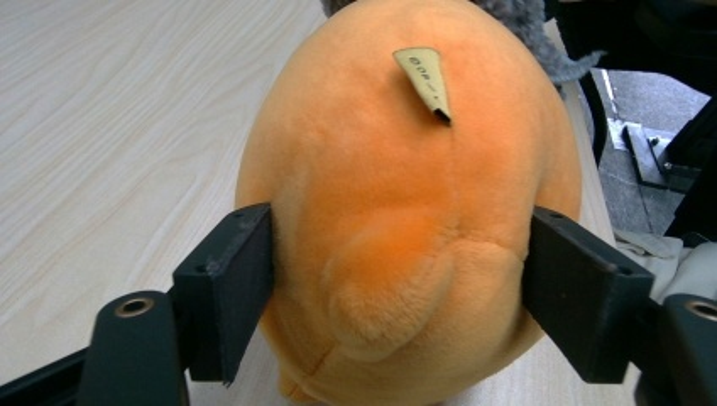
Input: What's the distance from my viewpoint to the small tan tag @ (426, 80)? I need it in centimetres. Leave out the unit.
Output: 7.7
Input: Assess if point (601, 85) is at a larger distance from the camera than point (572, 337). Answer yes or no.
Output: Yes
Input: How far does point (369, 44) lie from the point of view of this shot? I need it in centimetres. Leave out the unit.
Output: 8.6
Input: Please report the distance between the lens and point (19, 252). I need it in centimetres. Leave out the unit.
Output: 17.6
